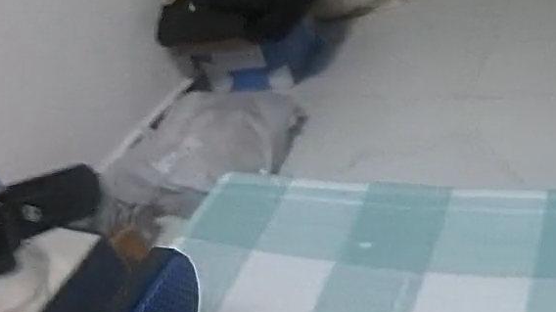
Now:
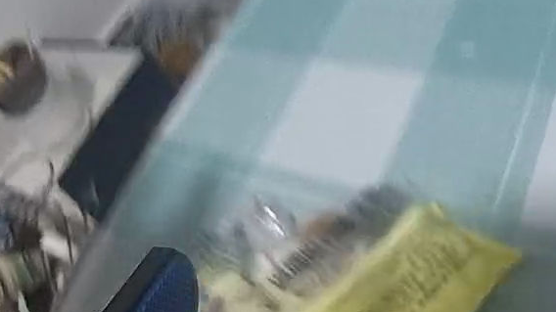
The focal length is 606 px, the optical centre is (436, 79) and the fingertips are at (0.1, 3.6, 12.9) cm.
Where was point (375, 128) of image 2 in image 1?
[297, 299]
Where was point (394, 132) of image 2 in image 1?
[311, 301]
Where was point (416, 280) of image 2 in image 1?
out of view
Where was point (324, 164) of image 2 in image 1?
out of view
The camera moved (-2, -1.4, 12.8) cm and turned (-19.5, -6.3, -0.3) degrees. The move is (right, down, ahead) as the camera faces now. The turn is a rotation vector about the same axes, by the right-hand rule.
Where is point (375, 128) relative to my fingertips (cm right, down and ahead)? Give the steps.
Match in image 1: (297, 299)
Lens distortion: too large to triangulate
Depth ~ 30.0 cm
Right of the camera = (x - centre x) * depth / focal length = (375 - 436) * 30.0 / 606 = -3.0 cm
Down from the camera = (y - centre y) * depth / focal length = (128 - 79) * 30.0 / 606 = 2.4 cm
From the fingertips = (right, down, depth) - fingertips = (-3.0, 2.4, 30.0) - (0.1, 3.6, 12.9) = (-3.1, -1.2, 17.1) cm
Would closing now pinch that exact spot? no
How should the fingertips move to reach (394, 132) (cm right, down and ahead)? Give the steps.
Match in image 1: (311, 301)
Lens distortion: too large to triangulate
Depth ~ 29.7 cm
Right of the camera = (x - centre x) * depth / focal length = (394 - 436) * 29.7 / 606 = -2.1 cm
Down from the camera = (y - centre y) * depth / focal length = (132 - 79) * 29.7 / 606 = 2.6 cm
From the fingertips = (right, down, depth) - fingertips = (-2.1, 2.6, 29.7) - (0.1, 3.6, 12.9) = (-2.2, -1.0, 16.8) cm
Would closing now pinch that exact spot? no
